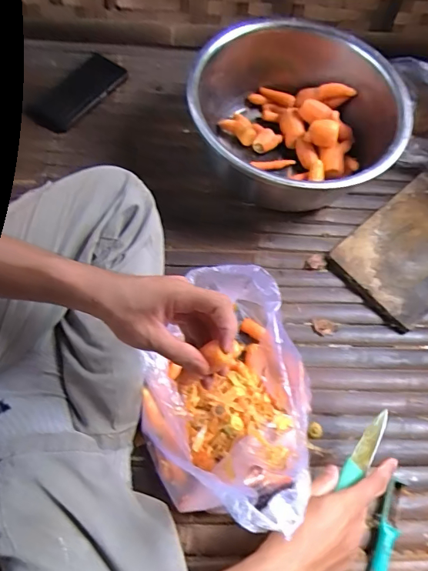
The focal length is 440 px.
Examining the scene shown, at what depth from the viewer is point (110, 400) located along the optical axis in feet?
1.556

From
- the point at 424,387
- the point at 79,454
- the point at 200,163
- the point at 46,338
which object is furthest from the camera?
the point at 200,163

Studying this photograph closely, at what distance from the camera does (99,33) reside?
78.7cm

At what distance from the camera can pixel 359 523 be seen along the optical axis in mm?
412

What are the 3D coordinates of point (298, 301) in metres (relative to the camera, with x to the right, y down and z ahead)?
(0.121, 0.023, 0.632)

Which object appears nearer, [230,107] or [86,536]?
[86,536]

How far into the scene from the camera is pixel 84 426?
18.32 inches

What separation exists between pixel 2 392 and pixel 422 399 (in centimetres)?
51.1

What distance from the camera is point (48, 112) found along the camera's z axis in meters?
0.740

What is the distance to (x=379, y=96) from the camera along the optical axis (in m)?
0.711

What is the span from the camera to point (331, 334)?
24.03 inches

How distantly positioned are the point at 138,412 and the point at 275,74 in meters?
0.664

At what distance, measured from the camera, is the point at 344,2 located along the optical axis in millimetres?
744

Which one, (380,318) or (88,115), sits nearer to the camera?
(380,318)

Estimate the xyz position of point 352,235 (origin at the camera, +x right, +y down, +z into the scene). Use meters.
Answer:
(0.210, -0.077, 0.671)

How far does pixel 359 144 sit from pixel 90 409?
25.65 inches

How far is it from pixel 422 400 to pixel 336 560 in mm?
268

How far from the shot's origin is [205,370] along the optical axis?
0.364 meters

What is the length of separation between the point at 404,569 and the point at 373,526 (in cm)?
5.1

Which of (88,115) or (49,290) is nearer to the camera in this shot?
(49,290)

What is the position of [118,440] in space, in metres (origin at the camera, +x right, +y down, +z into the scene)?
(-0.104, 0.169, 0.481)

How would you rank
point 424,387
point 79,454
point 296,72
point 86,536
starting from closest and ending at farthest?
point 86,536, point 79,454, point 424,387, point 296,72

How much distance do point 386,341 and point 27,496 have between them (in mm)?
479
